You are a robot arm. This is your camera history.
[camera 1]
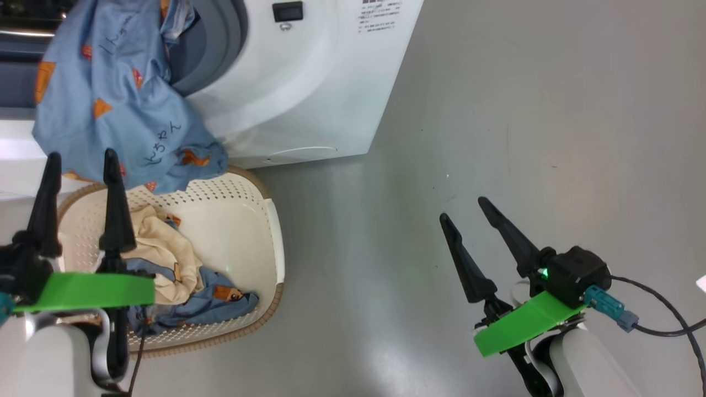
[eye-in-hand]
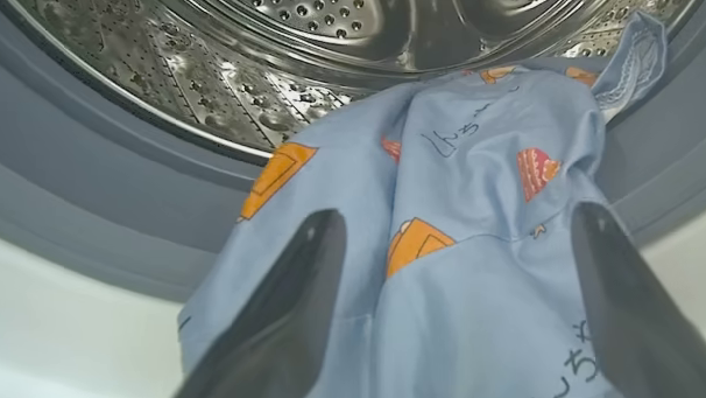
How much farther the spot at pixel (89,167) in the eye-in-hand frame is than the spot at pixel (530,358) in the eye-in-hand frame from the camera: 6.3 cm.
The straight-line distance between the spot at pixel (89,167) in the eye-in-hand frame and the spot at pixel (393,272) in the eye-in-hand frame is 11.9 cm.
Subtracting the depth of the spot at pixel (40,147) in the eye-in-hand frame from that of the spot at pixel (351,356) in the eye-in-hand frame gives -3.1 cm.
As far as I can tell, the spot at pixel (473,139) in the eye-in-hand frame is 19.9 cm from the camera.
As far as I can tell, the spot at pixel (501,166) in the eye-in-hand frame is 18.9 cm from the camera.
